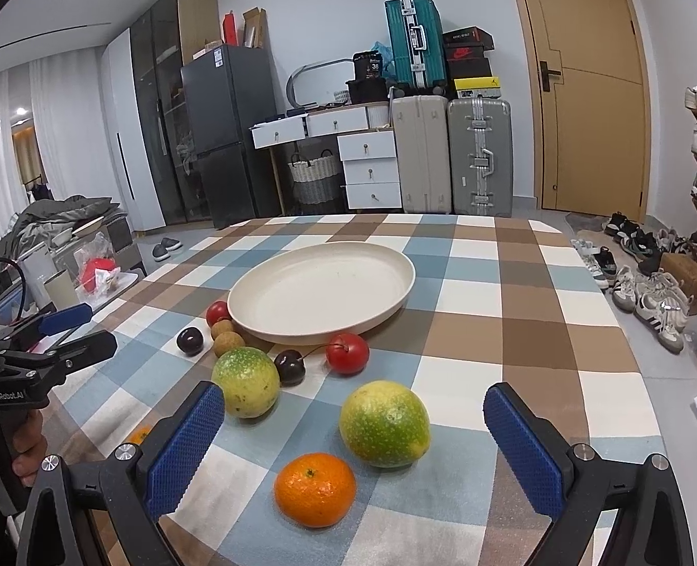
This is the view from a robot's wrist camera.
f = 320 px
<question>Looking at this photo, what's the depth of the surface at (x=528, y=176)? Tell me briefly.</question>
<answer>Close to 2.08 m.</answer>
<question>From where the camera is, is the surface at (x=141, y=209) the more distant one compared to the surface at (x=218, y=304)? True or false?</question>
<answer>true</answer>
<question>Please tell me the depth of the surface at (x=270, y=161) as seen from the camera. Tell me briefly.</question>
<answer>2.48 m or so.</answer>
